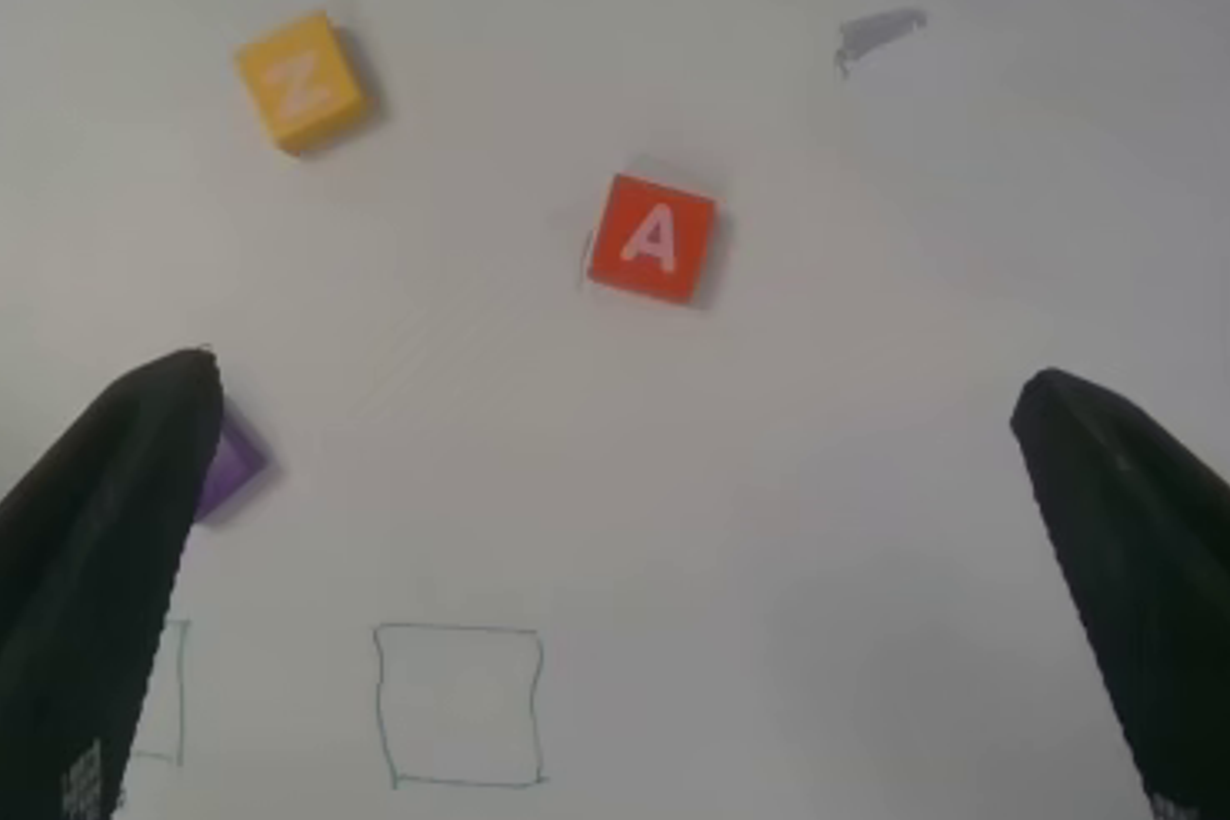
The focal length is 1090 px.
In this shot, the vertical image direction of the block located at [298, 75] with respect to the cube located at [661, 218] is up.
To reach the cube located at [661, 218], the block located at [298, 75] would have to move horizontally in the image, toward the right.
